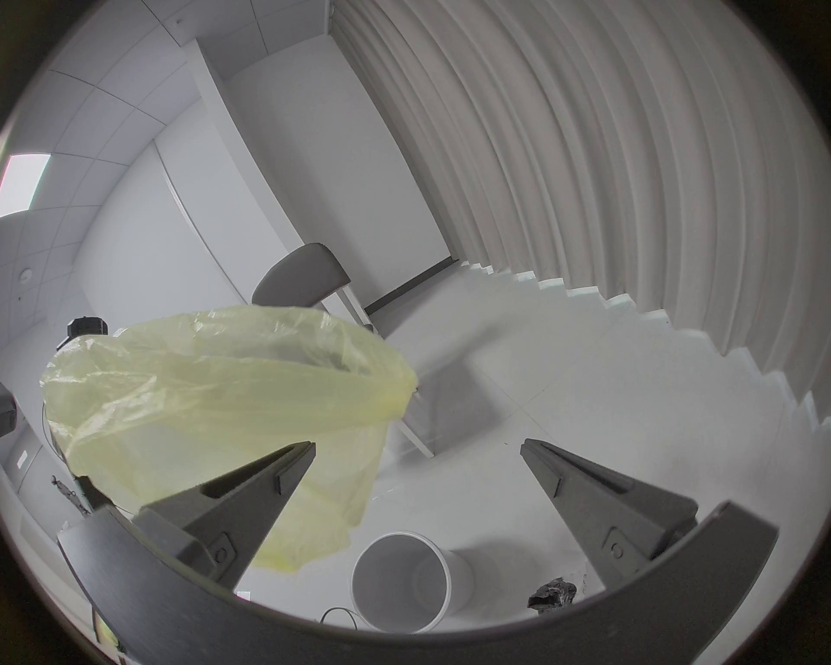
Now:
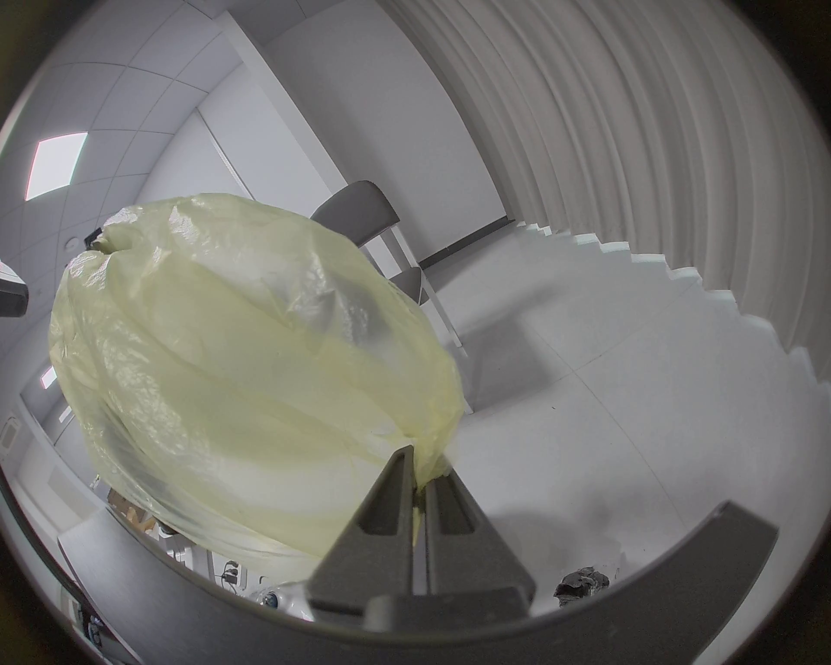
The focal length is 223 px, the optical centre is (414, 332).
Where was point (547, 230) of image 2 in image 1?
[489, 269]
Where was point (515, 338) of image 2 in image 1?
[465, 380]
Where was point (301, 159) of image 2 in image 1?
[252, 203]
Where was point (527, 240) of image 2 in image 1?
[471, 280]
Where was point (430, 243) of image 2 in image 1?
[379, 285]
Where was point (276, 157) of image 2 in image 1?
[227, 200]
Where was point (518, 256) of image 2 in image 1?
[463, 296]
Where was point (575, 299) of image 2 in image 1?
[517, 337]
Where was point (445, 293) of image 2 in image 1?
[395, 338]
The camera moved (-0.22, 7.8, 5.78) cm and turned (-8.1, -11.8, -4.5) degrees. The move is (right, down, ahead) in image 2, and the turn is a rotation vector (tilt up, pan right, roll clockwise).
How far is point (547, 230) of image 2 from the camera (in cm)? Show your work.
Match in image 1: (489, 269)
Lens distortion: too large to triangulate
Depth ≈ 144.0 cm
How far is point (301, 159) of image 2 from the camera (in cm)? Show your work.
Match in image 1: (252, 203)
Lens distortion: too large to triangulate
Depth ≈ 156.4 cm
